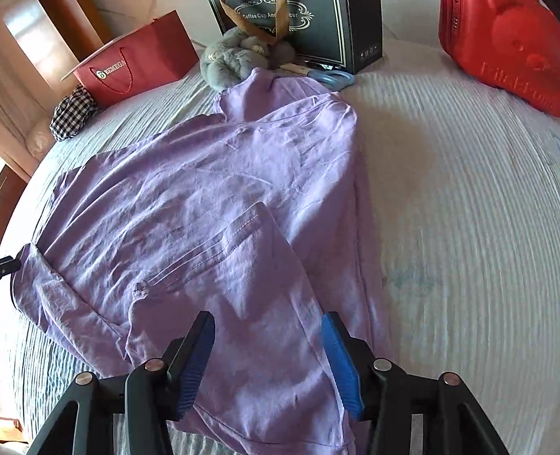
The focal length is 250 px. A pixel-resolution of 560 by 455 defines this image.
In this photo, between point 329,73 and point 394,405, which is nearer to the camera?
point 394,405

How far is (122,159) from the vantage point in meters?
0.298

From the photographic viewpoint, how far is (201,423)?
0.112m

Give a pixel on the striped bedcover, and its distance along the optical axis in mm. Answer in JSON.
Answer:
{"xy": [470, 220], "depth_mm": 170}

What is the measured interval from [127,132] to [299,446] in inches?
18.58

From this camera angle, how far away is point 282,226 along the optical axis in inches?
7.30

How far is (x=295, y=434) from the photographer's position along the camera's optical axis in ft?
0.333

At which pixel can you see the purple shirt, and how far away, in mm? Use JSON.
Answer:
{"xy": [203, 204], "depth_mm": 219}

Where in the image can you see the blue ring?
[334,79]

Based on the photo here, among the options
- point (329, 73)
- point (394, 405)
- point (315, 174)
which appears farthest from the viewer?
point (329, 73)

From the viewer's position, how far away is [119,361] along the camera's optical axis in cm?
15.2

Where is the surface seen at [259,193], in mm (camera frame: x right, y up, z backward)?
(-17, 29, -208)

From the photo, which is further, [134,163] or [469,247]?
[134,163]

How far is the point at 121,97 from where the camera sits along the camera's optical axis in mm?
446

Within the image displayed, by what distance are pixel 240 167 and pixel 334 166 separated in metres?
0.093

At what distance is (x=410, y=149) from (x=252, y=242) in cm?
18.2

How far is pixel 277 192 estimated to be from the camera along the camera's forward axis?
7.97 inches

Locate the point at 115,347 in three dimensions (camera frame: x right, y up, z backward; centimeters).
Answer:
(-14.0, -10.0, -16.1)

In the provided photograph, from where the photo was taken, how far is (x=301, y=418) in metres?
0.105

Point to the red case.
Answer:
(511, 46)

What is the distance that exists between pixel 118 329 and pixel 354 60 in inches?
16.74
